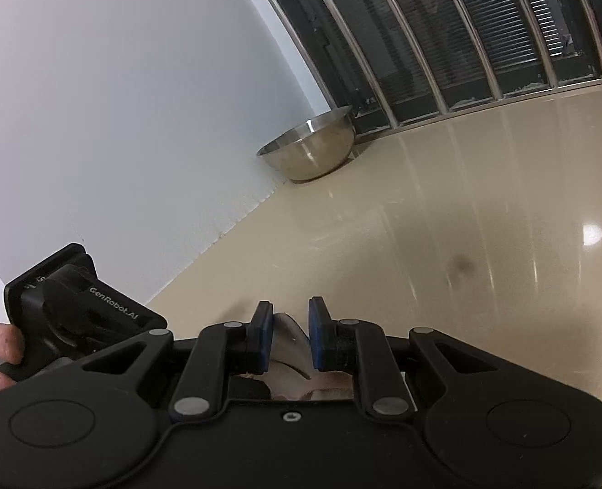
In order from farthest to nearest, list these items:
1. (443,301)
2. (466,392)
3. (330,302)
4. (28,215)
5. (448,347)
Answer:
(28,215) → (330,302) → (443,301) → (448,347) → (466,392)

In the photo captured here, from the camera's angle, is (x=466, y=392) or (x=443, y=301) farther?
(x=443, y=301)

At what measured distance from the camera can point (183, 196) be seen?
60.3 centimetres

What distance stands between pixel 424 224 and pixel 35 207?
546 mm

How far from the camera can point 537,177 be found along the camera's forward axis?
0.294m

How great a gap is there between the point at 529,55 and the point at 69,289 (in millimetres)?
732

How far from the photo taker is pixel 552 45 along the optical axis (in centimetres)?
40.8

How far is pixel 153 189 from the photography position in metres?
0.559

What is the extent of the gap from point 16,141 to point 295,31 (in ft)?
2.023

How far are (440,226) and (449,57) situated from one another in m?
0.442

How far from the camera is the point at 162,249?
568mm

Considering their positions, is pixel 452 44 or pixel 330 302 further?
pixel 452 44

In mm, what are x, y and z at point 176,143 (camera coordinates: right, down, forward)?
(-235, -189, 592)

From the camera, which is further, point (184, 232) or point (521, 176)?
point (184, 232)

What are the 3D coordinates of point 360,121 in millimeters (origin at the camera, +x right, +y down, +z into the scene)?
(142, -287, 751)

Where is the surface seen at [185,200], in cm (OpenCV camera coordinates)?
(-21.4, -8.1, 60.5)

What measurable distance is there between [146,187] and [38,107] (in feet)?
0.821

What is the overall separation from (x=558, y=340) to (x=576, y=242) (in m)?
0.096

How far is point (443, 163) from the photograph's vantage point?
17.45 inches

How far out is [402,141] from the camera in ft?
2.038

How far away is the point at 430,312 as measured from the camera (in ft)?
0.771

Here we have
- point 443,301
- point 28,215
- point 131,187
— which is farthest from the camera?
point 131,187

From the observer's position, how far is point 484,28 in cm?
47.3
